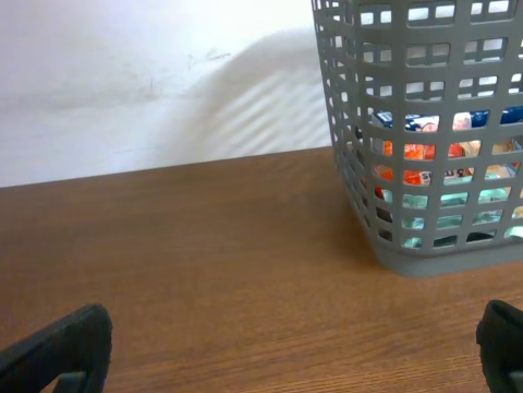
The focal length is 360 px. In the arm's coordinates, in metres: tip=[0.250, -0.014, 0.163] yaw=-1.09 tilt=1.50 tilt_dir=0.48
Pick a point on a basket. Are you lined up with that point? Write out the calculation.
Basket: pixel (491, 97)
Where the gripper would land if lowered straight down: below the picture
Gap right in the picture ≈ 0.127 m
Gap up in the picture ≈ 0.175 m
Picture right, in the arm's axes = (cos(yaw), sin(yaw)) = (cos(-1.09), sin(-1.09)) = (0.462, -0.887)
Picture up, in the arm's axes = (-sin(yaw), cos(yaw)) = (0.887, 0.462)
Move = gap right * picture right + gap up * picture up = 0.127 * (0.462, -0.887) + 0.175 * (0.887, 0.462) = (0.214, -0.032) m
Goal = tip + move = (0.250, -0.014) + (0.214, -0.032) = (0.464, -0.046) m
Distance to move = sqrt(0.214^2 + (-0.032)^2) = 0.216 m
Lined up (within 0.02 m)? 0.216 >= 0.02, so no
